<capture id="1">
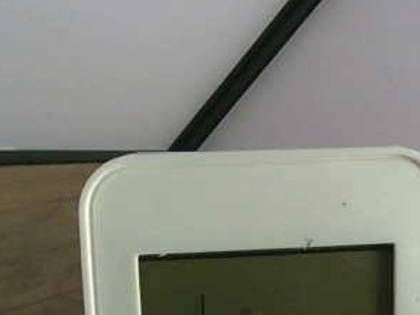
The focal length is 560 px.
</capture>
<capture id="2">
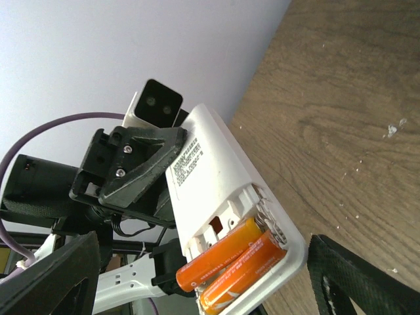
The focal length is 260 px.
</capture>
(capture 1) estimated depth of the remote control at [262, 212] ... 8.1 cm
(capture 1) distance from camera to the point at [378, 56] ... 76.6 cm
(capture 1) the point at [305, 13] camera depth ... 81.4 cm
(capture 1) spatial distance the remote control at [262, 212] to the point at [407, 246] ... 2.3 cm
